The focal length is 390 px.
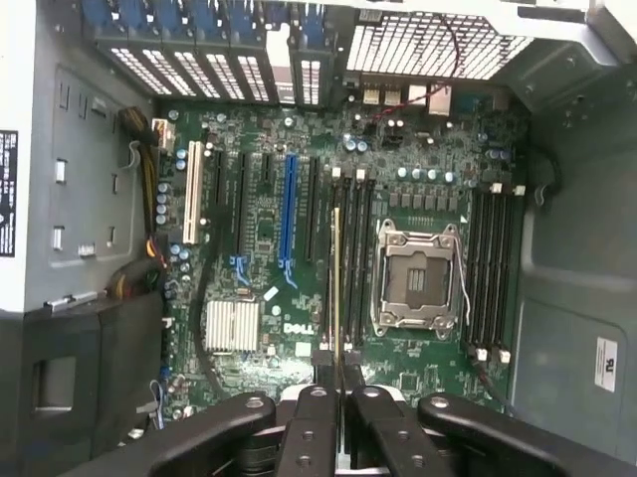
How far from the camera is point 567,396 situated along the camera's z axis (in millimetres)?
279

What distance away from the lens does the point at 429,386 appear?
35.3 centimetres

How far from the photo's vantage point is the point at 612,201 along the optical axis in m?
0.250

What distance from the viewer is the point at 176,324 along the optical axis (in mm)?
349

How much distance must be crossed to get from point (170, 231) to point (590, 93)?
329 mm

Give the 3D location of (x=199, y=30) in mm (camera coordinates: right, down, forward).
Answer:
(-70, -127, 231)

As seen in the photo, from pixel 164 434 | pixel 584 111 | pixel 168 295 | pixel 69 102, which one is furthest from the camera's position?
pixel 168 295

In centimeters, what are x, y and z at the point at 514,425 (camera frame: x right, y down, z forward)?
(4.6, 4.3, 9.1)

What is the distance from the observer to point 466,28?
0.765 ft

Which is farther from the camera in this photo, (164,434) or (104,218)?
(104,218)

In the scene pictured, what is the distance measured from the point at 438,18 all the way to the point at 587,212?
0.169 metres

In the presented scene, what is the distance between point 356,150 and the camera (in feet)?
1.134

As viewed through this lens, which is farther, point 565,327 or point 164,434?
point 565,327

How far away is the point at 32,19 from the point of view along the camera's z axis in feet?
0.640

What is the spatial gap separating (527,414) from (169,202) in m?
0.359

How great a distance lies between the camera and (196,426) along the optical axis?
0.292 ft

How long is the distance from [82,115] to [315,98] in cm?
16.9

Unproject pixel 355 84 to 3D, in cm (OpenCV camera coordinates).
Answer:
(3.1, -13.0, 31.9)

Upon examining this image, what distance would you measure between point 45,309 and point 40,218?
51mm

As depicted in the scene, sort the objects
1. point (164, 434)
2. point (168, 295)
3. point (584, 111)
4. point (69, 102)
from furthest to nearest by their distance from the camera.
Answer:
point (168, 295) > point (584, 111) > point (69, 102) > point (164, 434)

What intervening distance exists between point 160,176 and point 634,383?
0.370 meters

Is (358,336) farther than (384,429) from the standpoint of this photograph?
Yes

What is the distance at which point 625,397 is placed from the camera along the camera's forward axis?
0.747 ft
